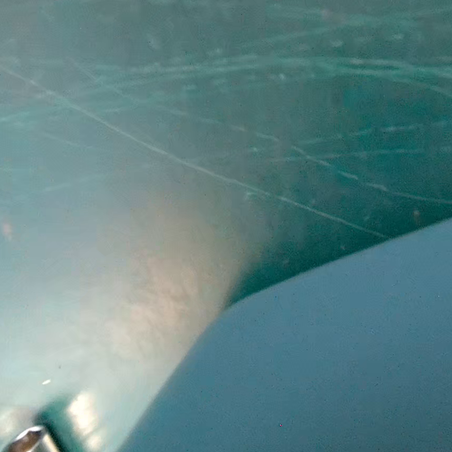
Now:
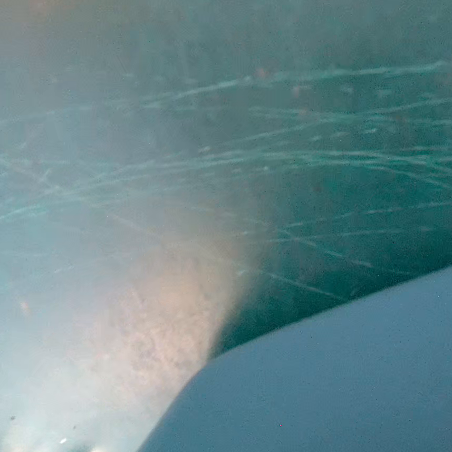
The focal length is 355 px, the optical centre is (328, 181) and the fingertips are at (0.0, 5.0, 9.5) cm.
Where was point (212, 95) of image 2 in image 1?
out of view
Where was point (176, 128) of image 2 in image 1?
[186, 27]
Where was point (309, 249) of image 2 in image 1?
[322, 170]
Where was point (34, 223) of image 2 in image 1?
[22, 133]
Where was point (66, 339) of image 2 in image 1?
[52, 269]
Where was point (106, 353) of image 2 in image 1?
[97, 284]
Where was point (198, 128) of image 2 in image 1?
[210, 27]
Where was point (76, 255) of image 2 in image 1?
[68, 172]
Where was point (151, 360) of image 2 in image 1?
[146, 292]
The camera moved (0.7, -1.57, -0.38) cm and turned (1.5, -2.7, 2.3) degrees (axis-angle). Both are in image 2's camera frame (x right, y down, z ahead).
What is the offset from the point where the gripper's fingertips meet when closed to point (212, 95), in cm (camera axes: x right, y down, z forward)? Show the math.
Same point in image 1: out of view, so can't triangulate
Depth by eye ≈ 7.6 cm
Right of the camera = (x − centre x) × depth ÷ focal length = (212 − 328) × 7.6 ÷ 355 = -2.5 cm
Down from the camera = (y − centre y) × depth ÷ focal length = (95 − 181) × 7.6 ÷ 355 = -1.8 cm
Offset = (right, down, depth) − fingertips = (-2.5, -1.8, 7.6) − (0.0, 5.0, 9.5) = (-2.5, -6.8, -1.9) cm
Would closing now pinch that exact spot? no
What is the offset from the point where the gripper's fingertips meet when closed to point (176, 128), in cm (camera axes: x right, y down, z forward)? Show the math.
Same point in image 1: (186, 27)
Lens distortion: small
Without the rotation = (186, 27) rotated by (-1.5, 2.7, -2.3) degrees = (201, 46)
Disparity in y = 46 − 128 = -82 px
Pixels from centre = 46 − 181 = -135 px
Depth = (focal length × move down − pixels from centre × move ahead) ÷ disparity = (355 × (-1.57) − (-135) × (-0.38)) ÷ (-82) = (-557.35 − 51.3) ÷ (-82) = -608.65 ÷ (-82) = 7.4 cm
Right of the camera = (x − centre x) × depth ÷ focal length = (176 − 328) × 7.4 ÷ 355 = -3.2 cm
Down from the camera = (y − centre y) × depth ÷ focal length = (128 − 181) × 7.4 ÷ 355 = -1.1 cm
Offset = (right, down, depth) − fingertips = (-3.2, -1.1, 7.4) − (0.0, 5.0, 9.5) = (-3.2, -6.1, -2.1) cm
Would closing now pinch that exact spot? no
